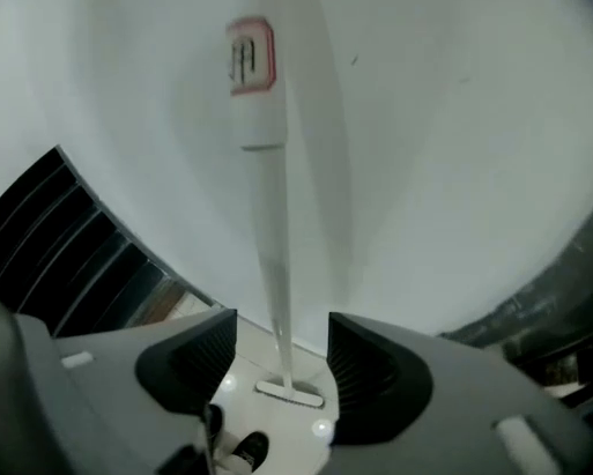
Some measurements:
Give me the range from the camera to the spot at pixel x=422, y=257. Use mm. 107
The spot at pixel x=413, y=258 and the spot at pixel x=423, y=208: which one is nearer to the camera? spot at pixel x=423, y=208
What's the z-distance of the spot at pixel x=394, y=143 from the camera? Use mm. 72
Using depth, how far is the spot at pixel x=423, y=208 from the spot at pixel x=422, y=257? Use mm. 39
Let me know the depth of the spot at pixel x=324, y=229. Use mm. 125
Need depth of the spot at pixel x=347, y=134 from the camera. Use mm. 79
